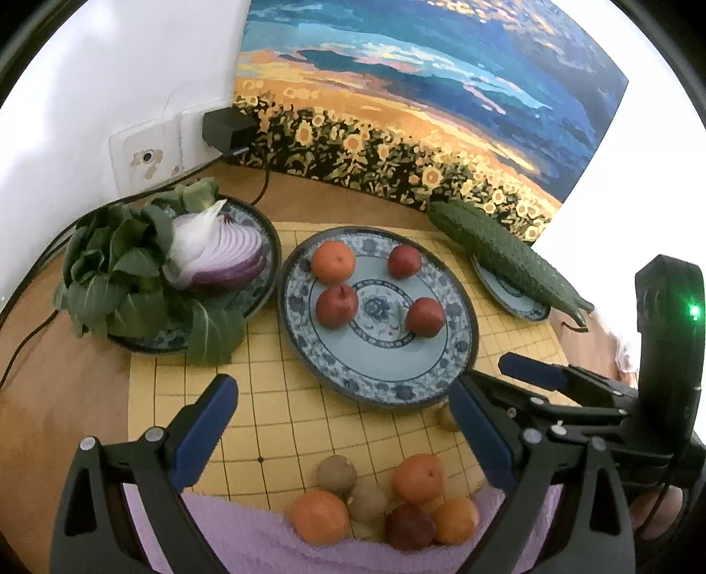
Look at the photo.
Prompt: Is the separation between the point at <540, 249> and the camera under 20 cm?
Response: no

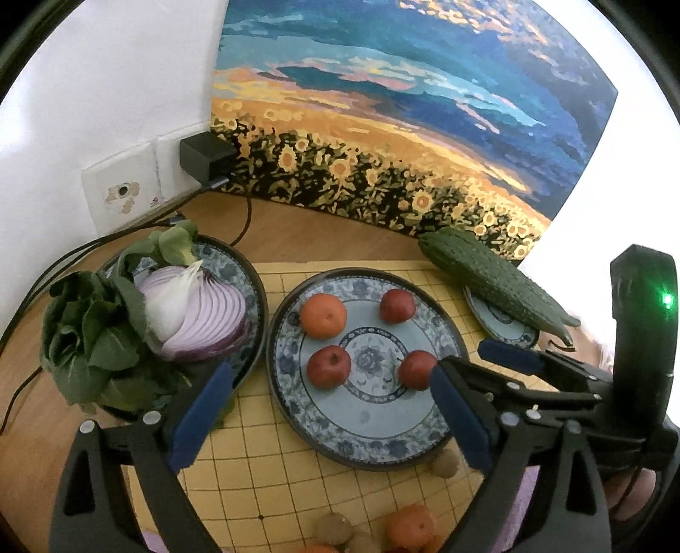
Prompt: Is the separation between the point at <399, 259> and the camera under 47 cm?
Response: yes

